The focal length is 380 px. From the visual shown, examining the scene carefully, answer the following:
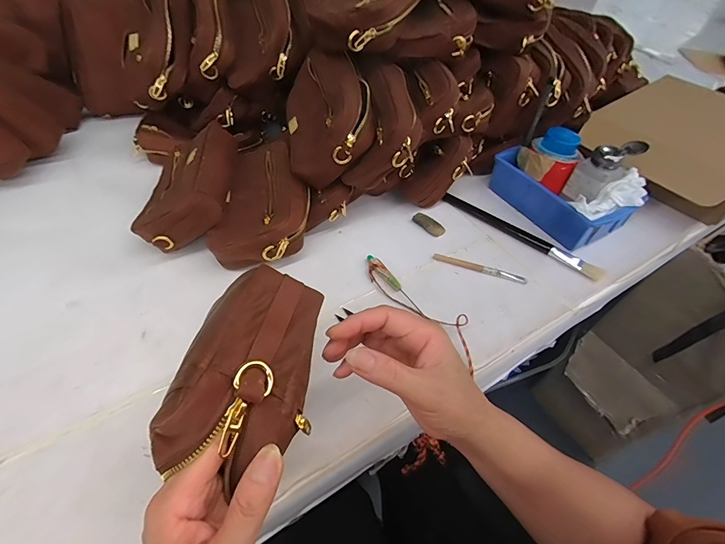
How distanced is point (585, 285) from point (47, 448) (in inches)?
25.54

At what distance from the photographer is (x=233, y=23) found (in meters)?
0.590

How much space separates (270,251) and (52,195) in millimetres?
360

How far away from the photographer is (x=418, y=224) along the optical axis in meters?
0.591

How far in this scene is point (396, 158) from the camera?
0.476 m

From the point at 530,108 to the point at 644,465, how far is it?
1052mm

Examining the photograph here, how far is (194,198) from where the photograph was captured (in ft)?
1.507

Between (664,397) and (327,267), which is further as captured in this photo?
(664,397)

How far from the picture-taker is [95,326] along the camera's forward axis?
0.443m

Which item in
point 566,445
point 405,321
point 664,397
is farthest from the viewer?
point 566,445

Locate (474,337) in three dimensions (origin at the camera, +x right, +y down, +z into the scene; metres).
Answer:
(0.134, 0.079, 0.458)

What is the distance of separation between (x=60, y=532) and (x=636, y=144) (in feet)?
2.613

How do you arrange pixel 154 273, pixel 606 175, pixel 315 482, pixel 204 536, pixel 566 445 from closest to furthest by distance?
1. pixel 204 536
2. pixel 315 482
3. pixel 154 273
4. pixel 606 175
5. pixel 566 445

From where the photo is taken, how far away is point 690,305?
0.721m

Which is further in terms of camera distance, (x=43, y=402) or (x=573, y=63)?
(x=573, y=63)

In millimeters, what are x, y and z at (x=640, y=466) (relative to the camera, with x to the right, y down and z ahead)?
(775, 542, 1062)

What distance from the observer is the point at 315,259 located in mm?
529

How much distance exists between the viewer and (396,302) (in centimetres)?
49.3

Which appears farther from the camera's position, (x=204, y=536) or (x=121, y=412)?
(x=121, y=412)

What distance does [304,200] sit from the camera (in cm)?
51.1

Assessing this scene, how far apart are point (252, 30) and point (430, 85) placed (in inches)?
11.57

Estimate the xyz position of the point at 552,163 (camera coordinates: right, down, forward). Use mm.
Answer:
(296, -168, 592)

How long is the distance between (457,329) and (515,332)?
0.082 m
